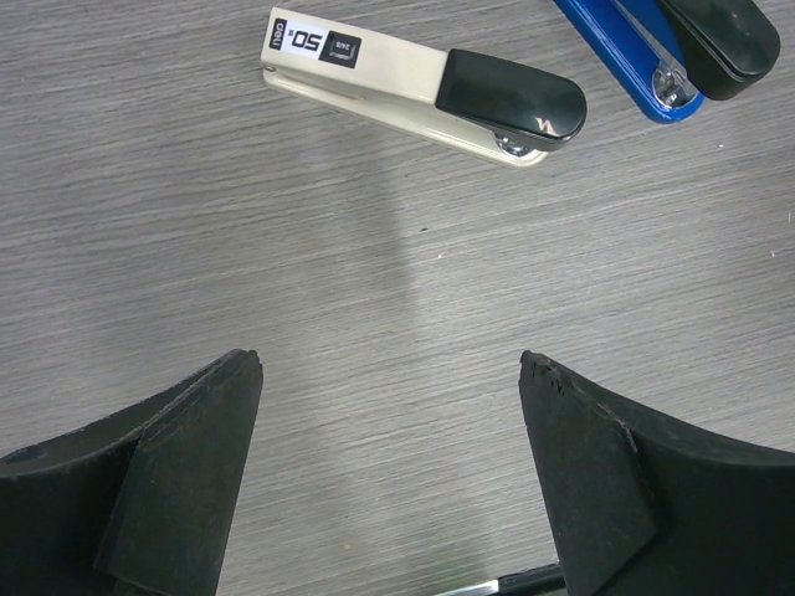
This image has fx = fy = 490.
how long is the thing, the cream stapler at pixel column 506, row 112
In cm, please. Roughly 14.0 cm.
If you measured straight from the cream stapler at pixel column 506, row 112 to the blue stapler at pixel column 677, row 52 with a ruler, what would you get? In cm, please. It comes to 8.9 cm.
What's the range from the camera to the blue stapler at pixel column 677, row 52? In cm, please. Approximately 21.9 cm.
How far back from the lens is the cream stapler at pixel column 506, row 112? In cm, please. I'd estimate 20.4 cm.
